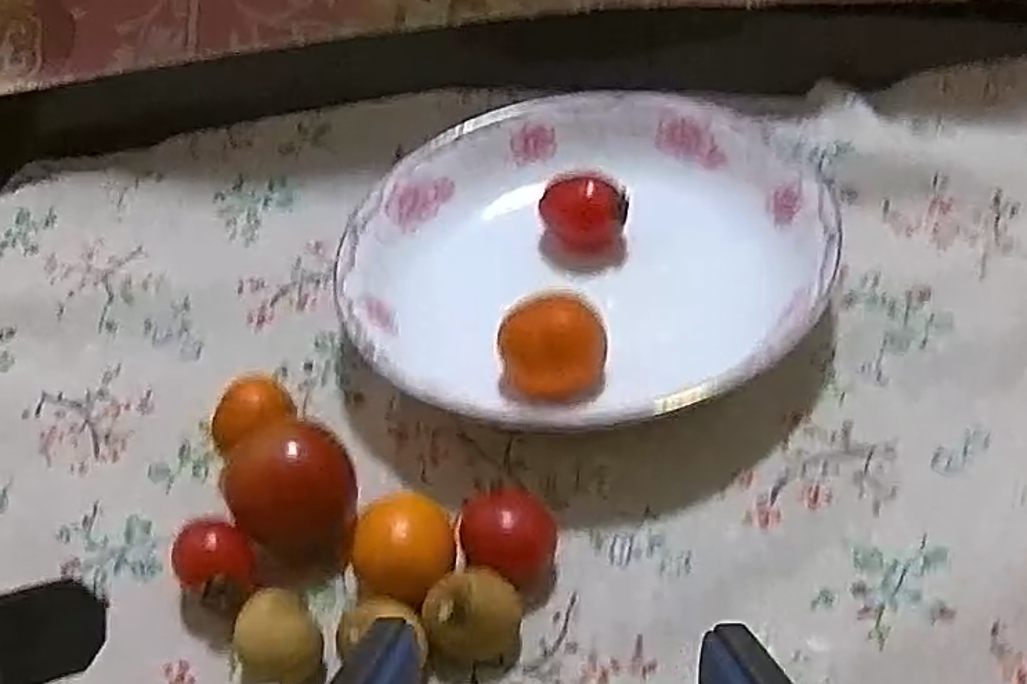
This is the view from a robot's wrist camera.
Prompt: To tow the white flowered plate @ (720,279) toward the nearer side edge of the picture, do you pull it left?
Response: No

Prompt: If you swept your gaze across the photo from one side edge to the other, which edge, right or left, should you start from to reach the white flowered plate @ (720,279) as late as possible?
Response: Left

